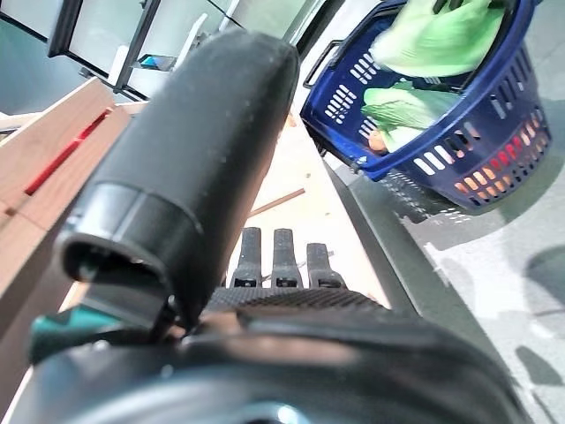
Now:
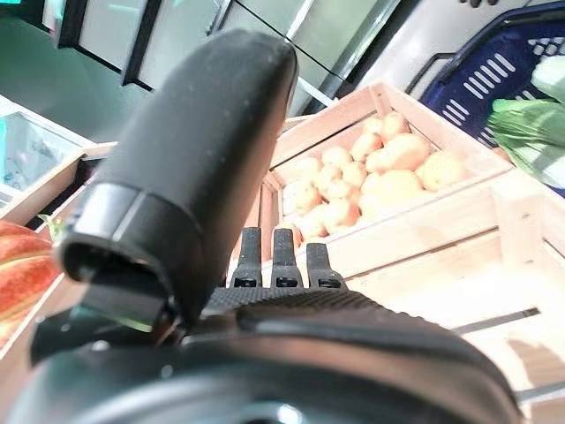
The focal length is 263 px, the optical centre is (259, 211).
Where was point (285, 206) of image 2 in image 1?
hidden
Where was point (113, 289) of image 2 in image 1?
on the gripper
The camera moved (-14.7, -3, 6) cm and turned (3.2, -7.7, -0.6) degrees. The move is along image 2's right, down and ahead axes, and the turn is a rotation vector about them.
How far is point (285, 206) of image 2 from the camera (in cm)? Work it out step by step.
In image 1: hidden, so can't triangulate
Depth ≈ 61.7 cm
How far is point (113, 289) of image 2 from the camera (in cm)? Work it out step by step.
In image 1: it moves with the camera, so can't triangulate
Depth ≈ 5.5 cm
